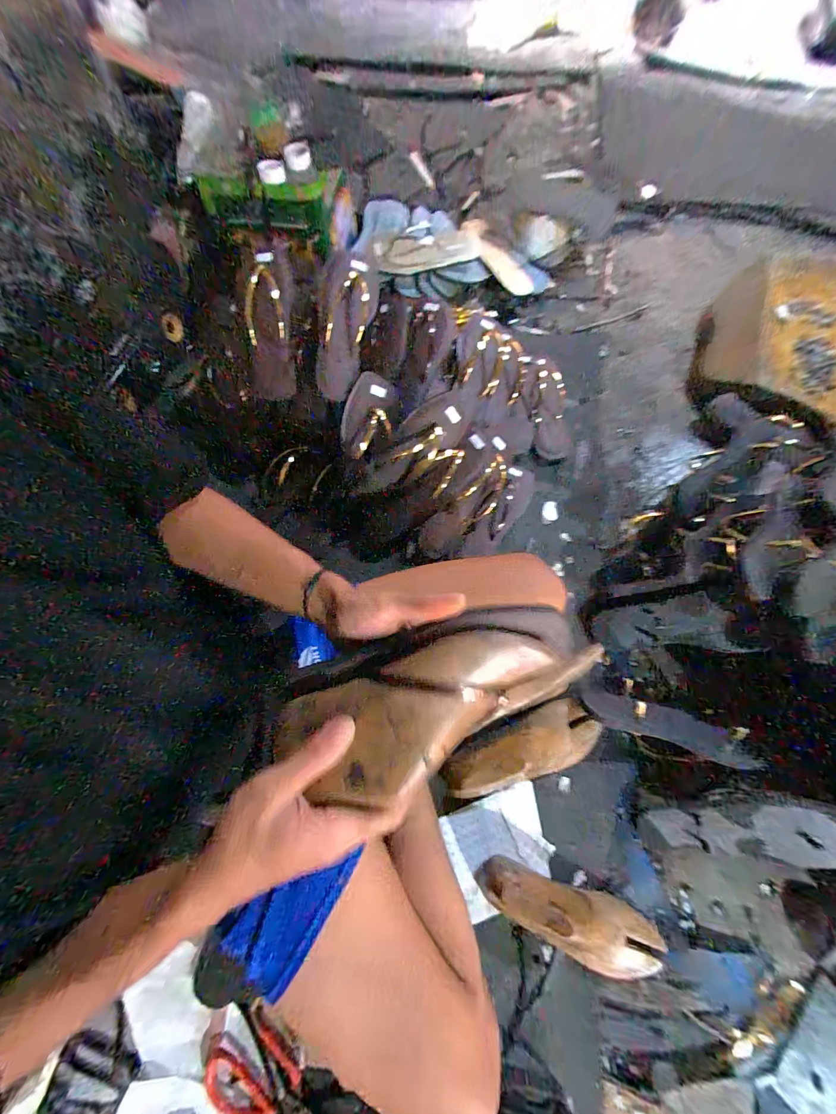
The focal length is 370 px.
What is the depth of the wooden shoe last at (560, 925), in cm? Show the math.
Edges: (476, 870), (663, 964)
Actual size: about 25.4 cm
Size in pixels = sqrt((663 - 476)^2 + (964 - 870)^2) = 209 px
Depth = focal length * actual size / size in pixels = 370 * 25.4 / 209 = 45.0 cm
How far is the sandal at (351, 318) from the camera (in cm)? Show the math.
Edges: (354, 251), (331, 403)
Actual size: about 25.3 cm
Size in pixels = sqrt((354 - 331)^2 + (403 - 251)^2) = 154 px
Depth = focal length * actual size / size in pixels = 370 * 25.3 / 154 = 60.8 cm
